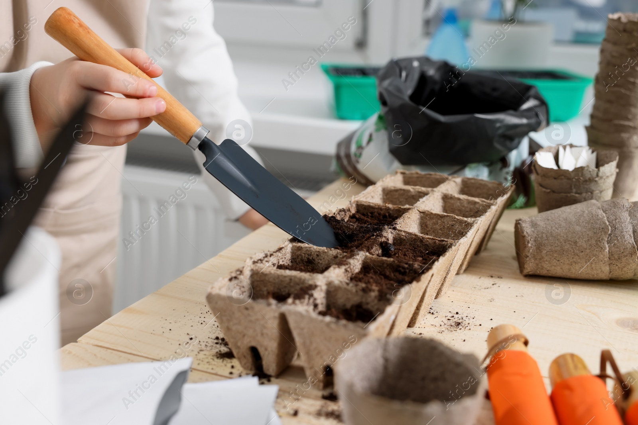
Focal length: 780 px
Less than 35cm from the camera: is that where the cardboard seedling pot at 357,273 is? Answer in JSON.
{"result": false}
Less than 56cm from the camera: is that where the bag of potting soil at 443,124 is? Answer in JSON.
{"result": false}
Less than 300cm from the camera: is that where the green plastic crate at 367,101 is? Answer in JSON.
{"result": true}
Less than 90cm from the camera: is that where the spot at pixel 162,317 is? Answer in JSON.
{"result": true}
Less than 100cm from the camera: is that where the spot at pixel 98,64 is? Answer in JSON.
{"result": true}
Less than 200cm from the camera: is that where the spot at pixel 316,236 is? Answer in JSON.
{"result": true}
